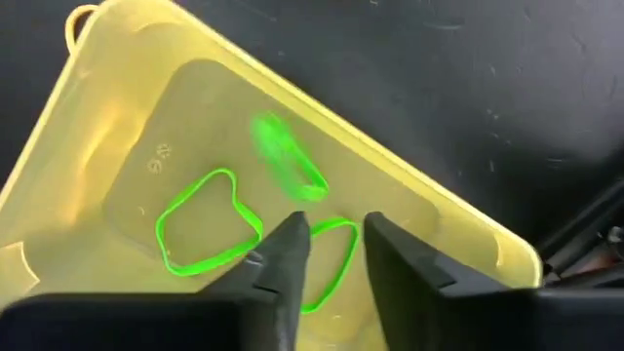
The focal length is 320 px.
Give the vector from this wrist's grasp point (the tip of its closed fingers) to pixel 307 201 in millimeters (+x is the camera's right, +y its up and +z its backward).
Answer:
(-12, 3, -66)

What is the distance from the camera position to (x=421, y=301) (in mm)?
63

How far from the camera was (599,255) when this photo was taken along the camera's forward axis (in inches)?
7.11

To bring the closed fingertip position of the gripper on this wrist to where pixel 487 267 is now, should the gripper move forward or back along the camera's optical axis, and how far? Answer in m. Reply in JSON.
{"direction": "forward", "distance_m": 0.027}

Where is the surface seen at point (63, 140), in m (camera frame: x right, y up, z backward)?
(-0.089, 0.011, -0.113)

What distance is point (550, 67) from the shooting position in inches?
6.64

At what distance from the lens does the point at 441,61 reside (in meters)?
0.166

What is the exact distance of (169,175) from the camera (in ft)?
0.553

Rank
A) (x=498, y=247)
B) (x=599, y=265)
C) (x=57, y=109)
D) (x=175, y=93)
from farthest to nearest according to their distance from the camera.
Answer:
(x=599, y=265), (x=175, y=93), (x=498, y=247), (x=57, y=109)

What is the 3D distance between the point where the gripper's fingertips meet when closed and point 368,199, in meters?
0.071

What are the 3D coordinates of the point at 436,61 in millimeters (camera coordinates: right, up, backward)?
(66, 58, -166)

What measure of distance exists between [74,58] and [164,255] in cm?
11.6

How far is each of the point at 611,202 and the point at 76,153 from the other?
271 mm

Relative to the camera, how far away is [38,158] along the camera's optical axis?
4.18 inches

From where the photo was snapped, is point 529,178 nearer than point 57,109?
No

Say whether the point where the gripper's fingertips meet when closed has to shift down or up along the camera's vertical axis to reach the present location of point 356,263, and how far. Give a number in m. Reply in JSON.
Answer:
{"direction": "down", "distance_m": 0.034}

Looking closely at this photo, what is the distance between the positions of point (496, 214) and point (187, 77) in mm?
188

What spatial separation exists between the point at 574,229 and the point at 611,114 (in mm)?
67

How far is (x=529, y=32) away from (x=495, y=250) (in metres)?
0.117

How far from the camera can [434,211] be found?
0.179m

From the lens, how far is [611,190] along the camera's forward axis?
0.180 m

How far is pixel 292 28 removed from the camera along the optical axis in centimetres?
15.9

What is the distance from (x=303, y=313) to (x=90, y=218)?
128mm

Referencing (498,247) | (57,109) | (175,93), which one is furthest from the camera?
(175,93)

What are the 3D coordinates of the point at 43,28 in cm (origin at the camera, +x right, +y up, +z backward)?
(-13.1, 7.1, -15.4)

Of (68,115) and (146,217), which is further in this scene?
(146,217)

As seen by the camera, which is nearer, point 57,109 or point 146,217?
point 57,109
